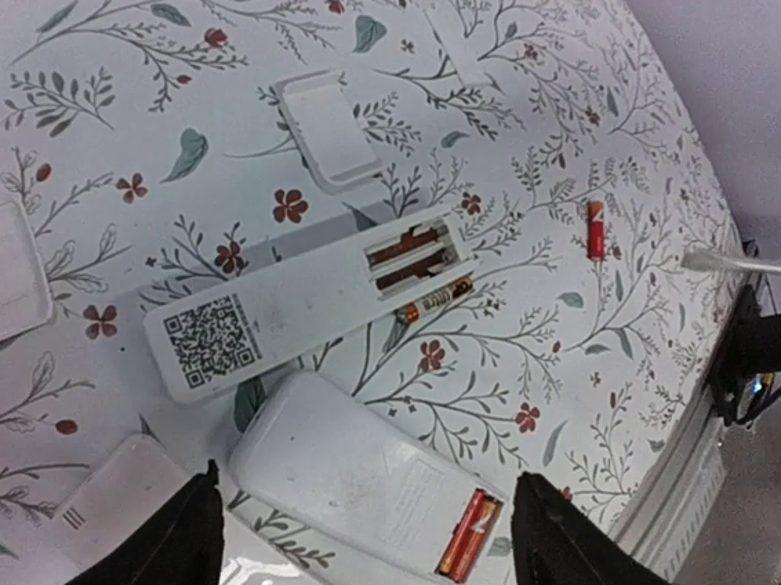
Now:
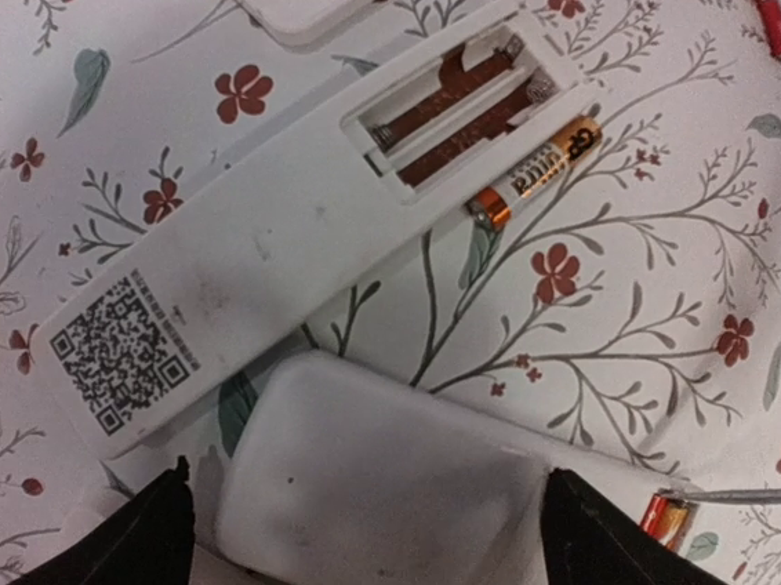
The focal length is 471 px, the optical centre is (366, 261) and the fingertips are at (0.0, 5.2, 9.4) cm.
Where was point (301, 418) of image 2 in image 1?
[305, 400]
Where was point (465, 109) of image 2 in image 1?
[410, 258]
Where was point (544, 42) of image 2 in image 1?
[457, 232]
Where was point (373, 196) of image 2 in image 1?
[365, 292]
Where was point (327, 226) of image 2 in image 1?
[342, 301]
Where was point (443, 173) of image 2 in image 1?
[395, 289]
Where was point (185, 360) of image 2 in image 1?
[254, 352]
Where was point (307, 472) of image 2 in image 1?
[302, 435]
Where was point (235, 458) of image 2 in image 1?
[258, 419]
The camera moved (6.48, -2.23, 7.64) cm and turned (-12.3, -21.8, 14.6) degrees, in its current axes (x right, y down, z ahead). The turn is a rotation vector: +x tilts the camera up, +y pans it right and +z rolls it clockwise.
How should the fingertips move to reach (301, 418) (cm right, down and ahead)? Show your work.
In image 1: (305, 400)
Lens distortion: small
Without the rotation = (305, 400) rotated by (12.3, 21.8, -14.6) degrees = (509, 286)
Shift in x = 509 - 301 = 208 px
Pixels from centre = 509 - 366 = 143 px
Depth = (focal length · move right - pixels from centre · move ahead) / shift = (471 · 6.48 - 143 · 7.64) / 208 = (3052.08 - 1092.52) / 208 = 1959.56 / 208 = 9.4 cm
Right of the camera ≈ -1.4 cm
Down from the camera ≈ 3.3 cm
Offset = (right, down, depth) - fingertips = (-1.4, 3.3, 9.4) - (0.0, 5.2, 9.4) = (-1.4, -1.9, 0.0) cm
Between the fingers? maybe
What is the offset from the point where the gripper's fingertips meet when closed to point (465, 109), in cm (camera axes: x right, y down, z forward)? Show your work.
In image 1: (410, 258)
Lens distortion: small
Without the rotation = (410, 258) rotated by (12.3, 21.8, -14.6) degrees = (593, 110)
Shift in x = 593 - 465 = 128 px
Pixels from centre = 593 - 366 = 227 px
Depth = (focal length · move right - pixels from centre · move ahead) / shift = (471 · 6.48 - 227 · 7.64) / 128 = (3052.08 - 1734.28) / 128 = 1317.8 / 128 = 10.3 cm
Right of the camera ≈ 2.3 cm
Down from the camera ≈ -3.5 cm
Offset = (right, down, depth) - fingertips = (2.3, -3.5, 10.3) - (0.0, 5.2, 9.4) = (2.3, -8.7, 0.9) cm
Between the fingers? no
